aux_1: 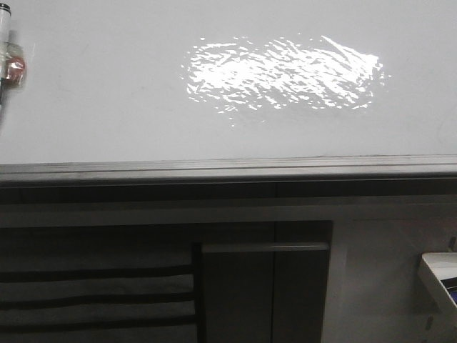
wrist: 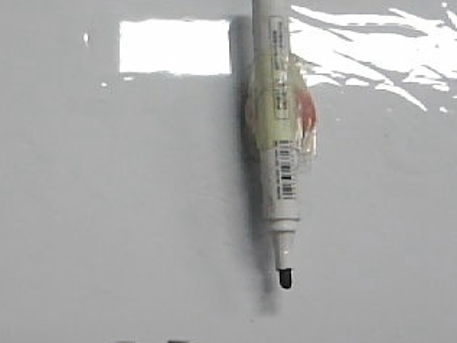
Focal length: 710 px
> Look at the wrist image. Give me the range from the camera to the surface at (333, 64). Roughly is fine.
33 cm
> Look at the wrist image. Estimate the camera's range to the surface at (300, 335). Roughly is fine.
29 cm
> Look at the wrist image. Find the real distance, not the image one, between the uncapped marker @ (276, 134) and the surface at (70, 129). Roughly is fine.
9 cm
